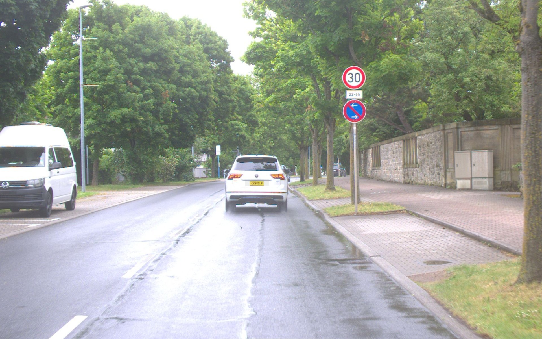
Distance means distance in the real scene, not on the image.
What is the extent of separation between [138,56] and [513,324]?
149 feet

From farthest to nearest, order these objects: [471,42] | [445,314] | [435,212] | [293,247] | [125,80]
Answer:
[125,80]
[471,42]
[435,212]
[293,247]
[445,314]

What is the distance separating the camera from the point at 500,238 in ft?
50.9

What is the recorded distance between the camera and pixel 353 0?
25.2 m

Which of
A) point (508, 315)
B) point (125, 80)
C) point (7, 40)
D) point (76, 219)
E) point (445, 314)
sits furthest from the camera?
point (125, 80)

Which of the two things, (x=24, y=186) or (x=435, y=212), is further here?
(x=24, y=186)

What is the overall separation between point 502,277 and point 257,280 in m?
3.08

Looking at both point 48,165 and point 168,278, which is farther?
point 48,165

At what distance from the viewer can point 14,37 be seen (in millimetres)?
26469

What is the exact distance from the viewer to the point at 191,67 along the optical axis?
62.6m

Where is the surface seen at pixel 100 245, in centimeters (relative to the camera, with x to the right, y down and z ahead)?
(-288, 135, 1657)

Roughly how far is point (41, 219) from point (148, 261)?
32.8ft

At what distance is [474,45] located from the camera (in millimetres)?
35244

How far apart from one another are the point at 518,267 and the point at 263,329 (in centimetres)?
462

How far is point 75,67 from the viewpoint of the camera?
50.9 metres

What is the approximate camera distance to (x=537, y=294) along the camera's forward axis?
9271 mm

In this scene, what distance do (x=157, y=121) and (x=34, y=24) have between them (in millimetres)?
25980

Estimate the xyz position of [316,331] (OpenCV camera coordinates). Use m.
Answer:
(0.42, 1.47, 8.62)

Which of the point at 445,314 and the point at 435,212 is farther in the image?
the point at 435,212

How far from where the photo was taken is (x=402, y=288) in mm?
11394

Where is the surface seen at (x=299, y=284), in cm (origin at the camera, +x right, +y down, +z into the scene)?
(37, 142, 1172)

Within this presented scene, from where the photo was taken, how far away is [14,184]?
79.1 feet

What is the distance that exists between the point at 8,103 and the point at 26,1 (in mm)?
3154
